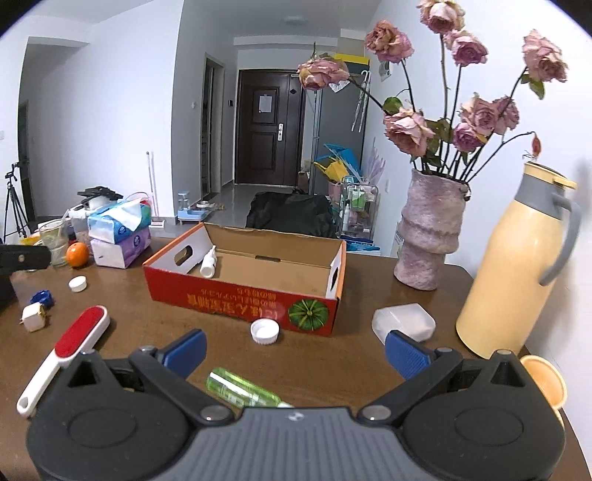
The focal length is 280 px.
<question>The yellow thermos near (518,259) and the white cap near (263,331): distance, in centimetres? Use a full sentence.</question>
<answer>distance from the yellow thermos near (518,259) to the white cap near (263,331) is roughly 39.4 cm</answer>
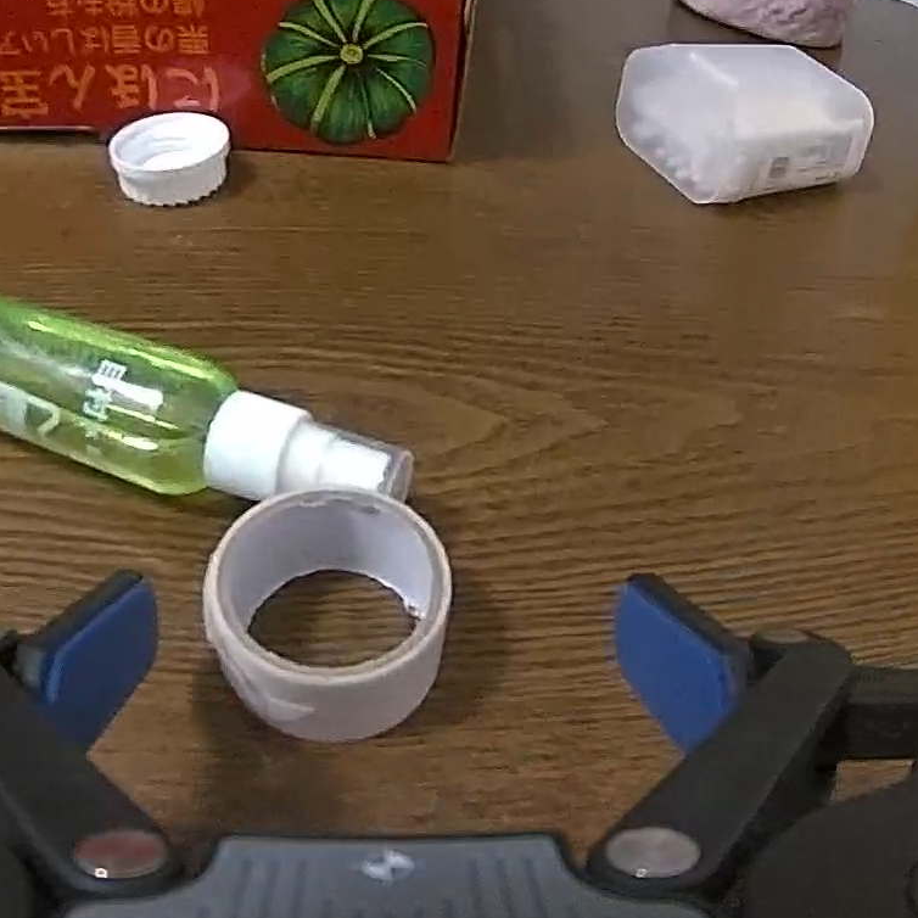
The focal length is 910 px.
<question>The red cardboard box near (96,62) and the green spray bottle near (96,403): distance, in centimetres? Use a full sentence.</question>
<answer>distance from the red cardboard box near (96,62) to the green spray bottle near (96,403) is roughly 16.9 cm</answer>
